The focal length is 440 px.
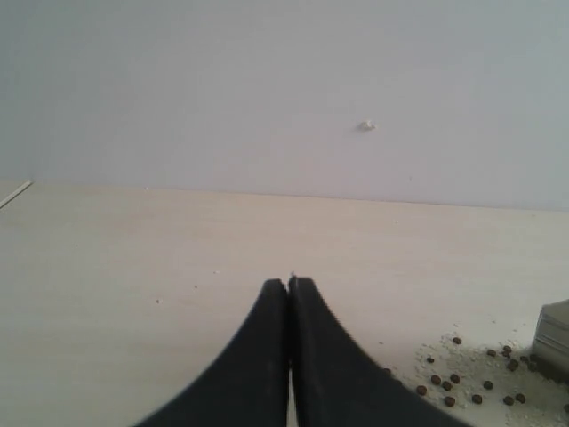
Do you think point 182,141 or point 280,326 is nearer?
point 280,326

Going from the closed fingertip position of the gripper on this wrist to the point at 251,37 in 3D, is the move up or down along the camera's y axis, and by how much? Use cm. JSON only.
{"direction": "up", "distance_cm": 24.7}

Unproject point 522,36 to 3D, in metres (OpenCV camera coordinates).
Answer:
(0.324, -0.213, 0.598)

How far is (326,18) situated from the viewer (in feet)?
1.942

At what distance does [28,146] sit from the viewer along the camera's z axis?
0.690 meters

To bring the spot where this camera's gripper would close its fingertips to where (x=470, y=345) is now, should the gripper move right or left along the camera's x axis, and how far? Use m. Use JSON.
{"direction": "right", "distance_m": 0.178}

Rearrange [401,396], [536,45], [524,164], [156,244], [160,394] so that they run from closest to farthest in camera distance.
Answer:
[401,396] → [160,394] → [156,244] → [536,45] → [524,164]

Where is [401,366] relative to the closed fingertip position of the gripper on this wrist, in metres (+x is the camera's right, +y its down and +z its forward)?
(0.103, 0.122, 0.271)

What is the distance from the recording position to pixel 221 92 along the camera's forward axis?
25.33 inches

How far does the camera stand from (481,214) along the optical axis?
0.695 m

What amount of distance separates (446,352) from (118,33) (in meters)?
0.563

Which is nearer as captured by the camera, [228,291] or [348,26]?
[228,291]

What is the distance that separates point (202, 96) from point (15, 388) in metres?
0.431

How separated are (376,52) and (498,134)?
228mm

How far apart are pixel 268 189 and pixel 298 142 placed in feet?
0.308

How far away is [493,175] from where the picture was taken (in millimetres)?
698

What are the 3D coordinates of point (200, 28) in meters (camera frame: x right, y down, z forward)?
(-0.113, -0.225, 0.602)

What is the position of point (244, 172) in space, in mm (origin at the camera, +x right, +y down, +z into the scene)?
(-63, -35, 704)

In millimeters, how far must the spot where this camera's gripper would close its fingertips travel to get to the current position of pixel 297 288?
14

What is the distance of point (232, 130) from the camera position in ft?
2.202

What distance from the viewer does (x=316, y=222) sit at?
0.638 m

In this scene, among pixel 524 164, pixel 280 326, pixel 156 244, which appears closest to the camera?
pixel 280 326

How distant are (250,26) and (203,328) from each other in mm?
400

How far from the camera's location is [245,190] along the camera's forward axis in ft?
2.362

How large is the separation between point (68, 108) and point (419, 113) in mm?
523

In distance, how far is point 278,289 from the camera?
10.9cm

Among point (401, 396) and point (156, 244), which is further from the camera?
point (156, 244)
